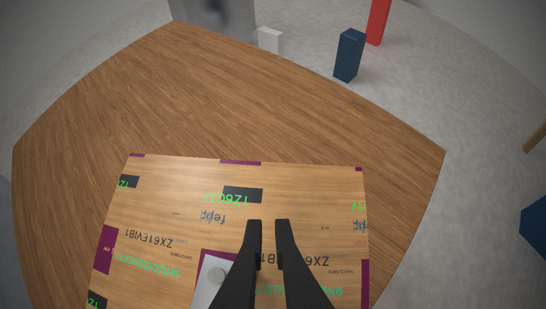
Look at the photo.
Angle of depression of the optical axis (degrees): 57°
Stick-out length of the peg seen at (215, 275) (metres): 0.009 m
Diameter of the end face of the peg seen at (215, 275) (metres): 0.018 m
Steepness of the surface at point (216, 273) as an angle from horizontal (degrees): 0°
